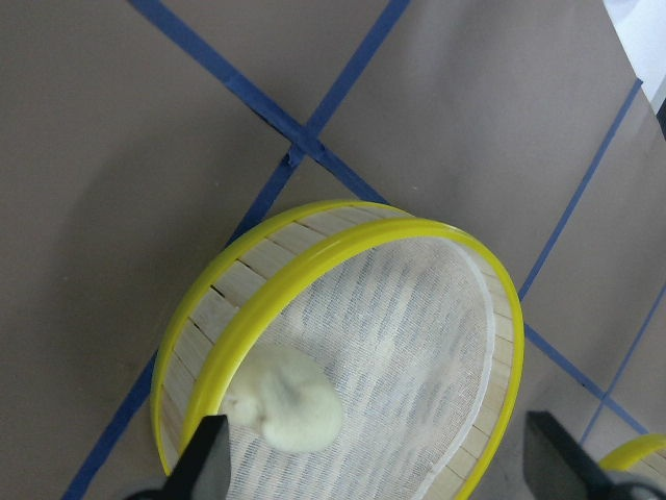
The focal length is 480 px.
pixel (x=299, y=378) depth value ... 10.3 inches
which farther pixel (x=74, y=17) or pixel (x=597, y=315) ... pixel (x=597, y=315)
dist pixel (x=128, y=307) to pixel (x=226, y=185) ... 3.0 inches
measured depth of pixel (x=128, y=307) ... 9.2 inches
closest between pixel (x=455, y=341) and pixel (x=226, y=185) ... pixel (x=226, y=185)
